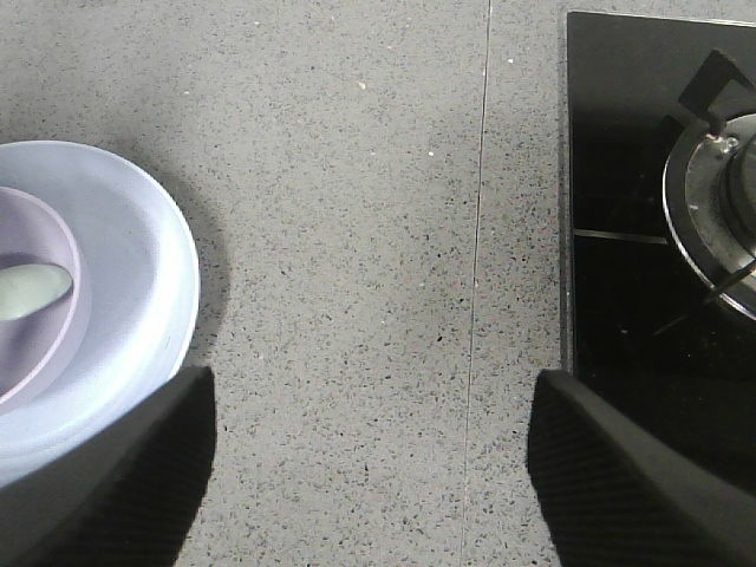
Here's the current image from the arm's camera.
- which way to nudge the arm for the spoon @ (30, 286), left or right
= left
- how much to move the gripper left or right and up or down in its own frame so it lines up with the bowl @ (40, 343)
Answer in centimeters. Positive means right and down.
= [-19.5, 9.4]
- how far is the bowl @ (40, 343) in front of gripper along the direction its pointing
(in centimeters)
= 20.5
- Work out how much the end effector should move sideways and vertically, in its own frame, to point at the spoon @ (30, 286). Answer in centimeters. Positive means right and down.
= [-19.7, 6.0]
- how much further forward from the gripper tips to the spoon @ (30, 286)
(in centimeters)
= 21.0
